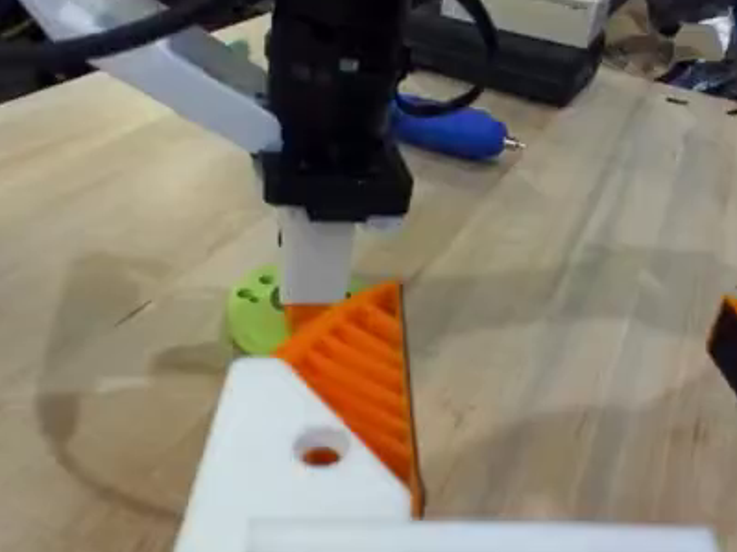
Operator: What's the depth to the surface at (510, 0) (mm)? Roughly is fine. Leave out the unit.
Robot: 785
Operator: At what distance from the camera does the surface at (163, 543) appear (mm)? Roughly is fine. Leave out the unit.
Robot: 302
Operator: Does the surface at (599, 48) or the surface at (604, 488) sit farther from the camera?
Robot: surface at (599, 48)
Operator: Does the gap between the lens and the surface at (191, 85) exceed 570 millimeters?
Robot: no
